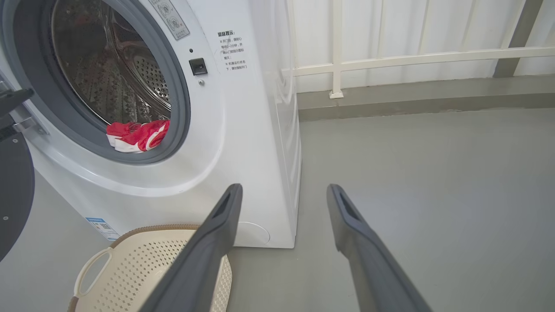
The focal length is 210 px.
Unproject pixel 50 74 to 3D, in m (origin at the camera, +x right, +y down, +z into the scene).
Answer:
(-0.409, -0.146, 0.363)

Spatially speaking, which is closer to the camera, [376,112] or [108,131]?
[108,131]

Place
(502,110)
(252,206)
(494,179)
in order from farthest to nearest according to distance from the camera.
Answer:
(502,110)
(494,179)
(252,206)

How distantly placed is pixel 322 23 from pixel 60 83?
784 millimetres

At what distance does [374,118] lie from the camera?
910 millimetres

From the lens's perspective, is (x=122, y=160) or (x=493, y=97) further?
(x=493, y=97)

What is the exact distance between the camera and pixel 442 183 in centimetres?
57.8

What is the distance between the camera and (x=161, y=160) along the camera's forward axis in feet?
1.317

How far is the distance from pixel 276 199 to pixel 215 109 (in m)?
0.189

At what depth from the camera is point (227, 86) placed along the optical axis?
0.274 meters

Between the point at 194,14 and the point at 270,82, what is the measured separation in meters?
0.116

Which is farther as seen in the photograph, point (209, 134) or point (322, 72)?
point (322, 72)

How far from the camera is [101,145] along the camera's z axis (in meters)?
0.409

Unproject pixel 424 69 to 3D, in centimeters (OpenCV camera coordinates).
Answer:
(67.0, -38.4, 93.6)

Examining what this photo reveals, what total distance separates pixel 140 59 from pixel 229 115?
48.2cm

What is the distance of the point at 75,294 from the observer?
36.2cm

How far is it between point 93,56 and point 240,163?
46.8 centimetres

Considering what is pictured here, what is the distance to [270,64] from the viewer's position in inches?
11.56

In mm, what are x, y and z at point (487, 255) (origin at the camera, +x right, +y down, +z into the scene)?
(433, 208, 413)

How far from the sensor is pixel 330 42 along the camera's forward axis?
2.660 ft

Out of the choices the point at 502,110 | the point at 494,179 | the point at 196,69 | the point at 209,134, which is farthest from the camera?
the point at 502,110

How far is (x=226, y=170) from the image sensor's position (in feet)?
1.190
